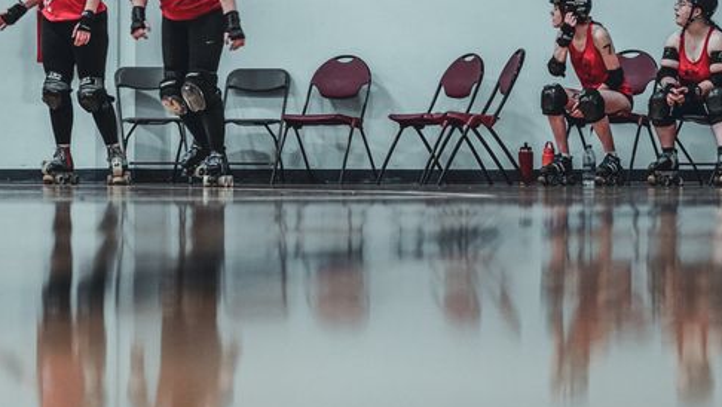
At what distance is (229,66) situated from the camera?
13400 mm

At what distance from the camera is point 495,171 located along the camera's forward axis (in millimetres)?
13172

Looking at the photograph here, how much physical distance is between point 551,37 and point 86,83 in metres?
4.81

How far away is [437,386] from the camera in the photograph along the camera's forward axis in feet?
3.31

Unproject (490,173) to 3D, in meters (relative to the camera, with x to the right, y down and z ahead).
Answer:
(1.06, -0.25, 13.16)

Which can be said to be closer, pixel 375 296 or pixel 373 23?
pixel 375 296

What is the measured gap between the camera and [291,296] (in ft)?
5.82

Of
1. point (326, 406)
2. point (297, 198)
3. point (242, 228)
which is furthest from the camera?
point (297, 198)

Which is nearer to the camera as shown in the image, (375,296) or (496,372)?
(496,372)

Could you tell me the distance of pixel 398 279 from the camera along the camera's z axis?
6.69 feet

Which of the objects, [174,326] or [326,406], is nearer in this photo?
[326,406]

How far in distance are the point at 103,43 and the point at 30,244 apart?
6.87 meters

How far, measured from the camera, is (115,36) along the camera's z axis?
42.9ft

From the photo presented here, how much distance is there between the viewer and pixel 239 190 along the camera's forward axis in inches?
346

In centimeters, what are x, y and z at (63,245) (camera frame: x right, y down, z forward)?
(-54, 8, 288)

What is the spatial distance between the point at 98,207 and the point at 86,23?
4.23 metres

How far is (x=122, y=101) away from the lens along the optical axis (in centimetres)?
1303

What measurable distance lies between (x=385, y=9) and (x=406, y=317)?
11.9 metres

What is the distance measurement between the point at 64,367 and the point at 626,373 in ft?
1.24

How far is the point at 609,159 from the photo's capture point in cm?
1168

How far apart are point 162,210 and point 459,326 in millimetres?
3732

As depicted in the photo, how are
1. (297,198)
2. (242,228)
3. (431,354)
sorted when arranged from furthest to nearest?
(297,198)
(242,228)
(431,354)

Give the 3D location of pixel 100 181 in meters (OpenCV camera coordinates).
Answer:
(-2.15, -0.18, 13.14)
